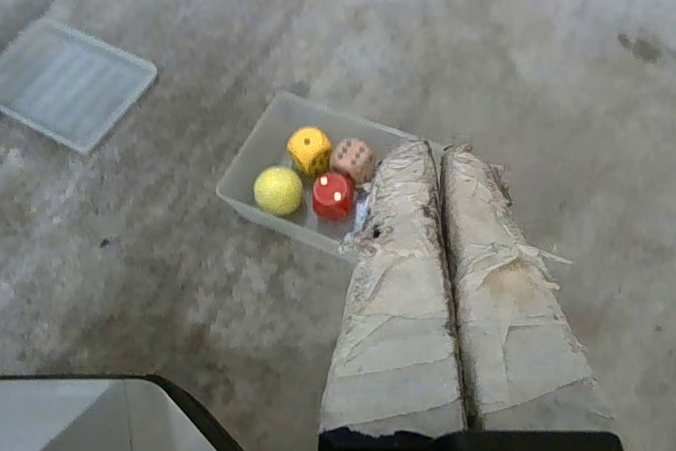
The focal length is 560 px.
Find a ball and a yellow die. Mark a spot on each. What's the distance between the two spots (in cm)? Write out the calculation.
Ball: pixel (278, 188), depth ≈ 73.4 cm
Yellow die: pixel (310, 144), depth ≈ 76.8 cm
Gap across the image ≈ 7.0 cm
Depth gap = 76.8 - 73.4 = 3.4 cm
Straight-line distance = sqrt(gap across the image^2 + depth gap^2) = sqrt(7.0^2 + 3.4^2) = 7.8 cm
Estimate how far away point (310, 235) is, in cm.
71.3
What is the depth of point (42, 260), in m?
0.773
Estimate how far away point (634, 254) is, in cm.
72.5
